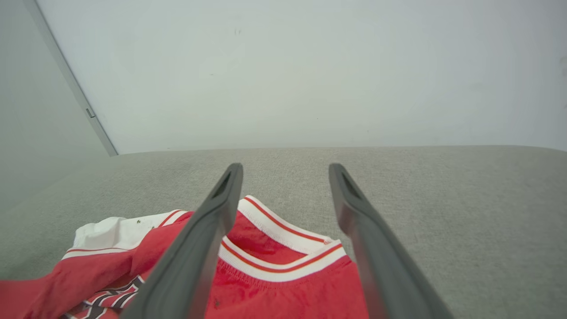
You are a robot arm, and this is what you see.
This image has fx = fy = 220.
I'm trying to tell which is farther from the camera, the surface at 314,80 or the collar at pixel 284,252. the surface at 314,80
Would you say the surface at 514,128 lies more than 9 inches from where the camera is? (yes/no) yes
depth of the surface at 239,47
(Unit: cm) ~55.7 centimeters
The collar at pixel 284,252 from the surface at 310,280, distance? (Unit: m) ~0.040 meters
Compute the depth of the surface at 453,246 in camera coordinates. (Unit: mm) ~206 millimeters
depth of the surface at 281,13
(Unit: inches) ~19.6 inches
